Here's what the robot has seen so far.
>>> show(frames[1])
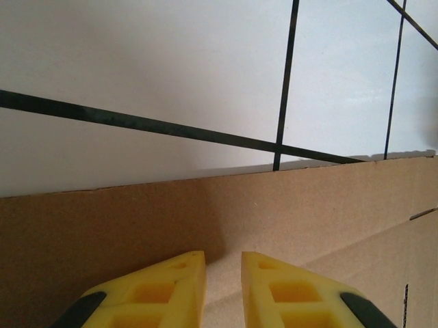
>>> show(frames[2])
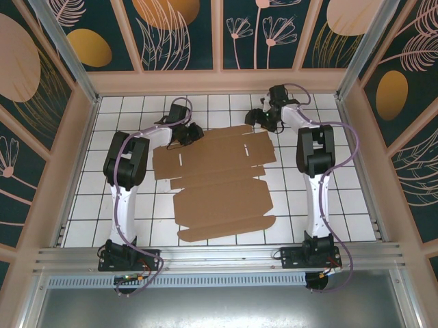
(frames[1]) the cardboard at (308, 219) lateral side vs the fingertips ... right
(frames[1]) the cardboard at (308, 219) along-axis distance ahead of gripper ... 4 centimeters
